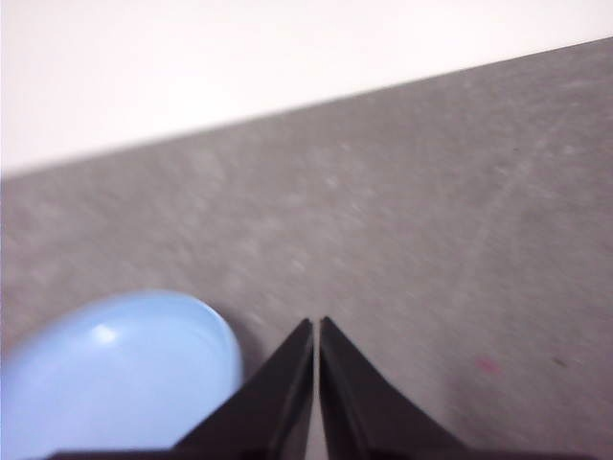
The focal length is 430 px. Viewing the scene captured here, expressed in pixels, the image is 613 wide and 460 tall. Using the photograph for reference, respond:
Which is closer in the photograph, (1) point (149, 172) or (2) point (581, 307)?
(2) point (581, 307)

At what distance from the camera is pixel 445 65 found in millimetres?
650

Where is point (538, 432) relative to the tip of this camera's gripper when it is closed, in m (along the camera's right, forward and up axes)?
(0.106, 0.084, -0.068)

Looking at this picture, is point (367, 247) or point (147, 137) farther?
point (147, 137)

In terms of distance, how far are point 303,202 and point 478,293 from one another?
211 mm

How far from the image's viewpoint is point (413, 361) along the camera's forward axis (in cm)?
25.7

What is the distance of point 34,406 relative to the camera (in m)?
0.297

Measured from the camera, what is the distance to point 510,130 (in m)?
0.466

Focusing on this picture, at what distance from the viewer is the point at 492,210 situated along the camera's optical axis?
0.358 m

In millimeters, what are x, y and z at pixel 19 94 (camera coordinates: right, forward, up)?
(-486, 714, 222)

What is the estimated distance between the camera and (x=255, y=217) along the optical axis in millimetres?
446

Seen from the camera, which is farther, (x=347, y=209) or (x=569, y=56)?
(x=569, y=56)

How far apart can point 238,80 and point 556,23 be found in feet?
1.533

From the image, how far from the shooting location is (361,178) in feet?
1.501

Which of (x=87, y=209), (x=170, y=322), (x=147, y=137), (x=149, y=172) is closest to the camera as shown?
(x=170, y=322)

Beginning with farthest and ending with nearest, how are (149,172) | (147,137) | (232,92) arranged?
(147,137) → (232,92) → (149,172)

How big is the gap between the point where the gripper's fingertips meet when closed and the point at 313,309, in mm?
193

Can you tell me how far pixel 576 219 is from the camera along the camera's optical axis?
0.323 meters

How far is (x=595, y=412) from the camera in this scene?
20.8 centimetres

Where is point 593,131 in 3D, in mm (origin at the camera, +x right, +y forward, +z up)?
(272, 423, 95)

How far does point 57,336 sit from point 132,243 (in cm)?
15.5

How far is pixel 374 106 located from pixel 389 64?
3.21 inches

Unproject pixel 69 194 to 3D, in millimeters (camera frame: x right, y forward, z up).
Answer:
(-357, 634, 51)

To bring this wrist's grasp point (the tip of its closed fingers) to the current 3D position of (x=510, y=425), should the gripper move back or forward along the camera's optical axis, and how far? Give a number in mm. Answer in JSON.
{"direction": "forward", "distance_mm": 91}

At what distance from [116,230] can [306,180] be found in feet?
0.744

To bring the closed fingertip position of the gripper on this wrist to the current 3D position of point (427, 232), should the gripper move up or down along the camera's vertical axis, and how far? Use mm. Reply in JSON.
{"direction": "up", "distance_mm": 27}

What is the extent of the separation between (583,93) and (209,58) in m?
0.511
